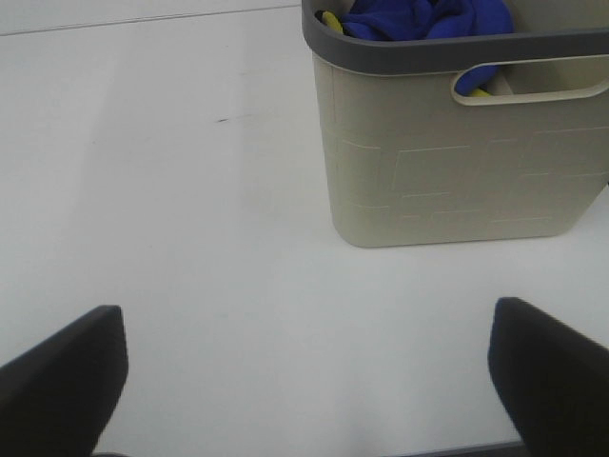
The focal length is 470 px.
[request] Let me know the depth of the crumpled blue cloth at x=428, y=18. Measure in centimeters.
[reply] It's 48 centimeters away.
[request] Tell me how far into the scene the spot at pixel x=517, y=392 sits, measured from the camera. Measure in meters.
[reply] Roughly 0.11 meters.
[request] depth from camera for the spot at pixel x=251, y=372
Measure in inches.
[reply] The depth is 14 inches.
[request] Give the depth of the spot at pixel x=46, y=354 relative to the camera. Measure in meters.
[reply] Depth: 0.09 meters.
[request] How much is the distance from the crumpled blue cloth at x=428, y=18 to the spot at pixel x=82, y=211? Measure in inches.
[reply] My estimate is 15 inches.
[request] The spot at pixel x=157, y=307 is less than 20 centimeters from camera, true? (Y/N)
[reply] N
